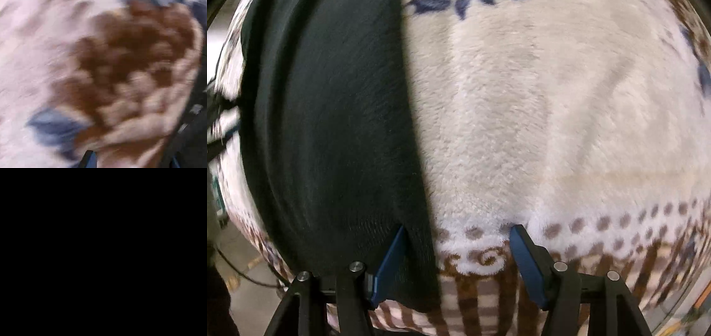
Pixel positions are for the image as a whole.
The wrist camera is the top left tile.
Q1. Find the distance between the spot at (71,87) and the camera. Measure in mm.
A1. 103

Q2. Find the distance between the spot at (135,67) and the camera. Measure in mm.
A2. 109

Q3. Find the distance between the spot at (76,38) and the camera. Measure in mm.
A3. 109

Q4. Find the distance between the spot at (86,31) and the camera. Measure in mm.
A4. 110

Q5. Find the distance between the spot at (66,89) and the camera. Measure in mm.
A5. 102

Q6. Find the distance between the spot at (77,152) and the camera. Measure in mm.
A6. 98

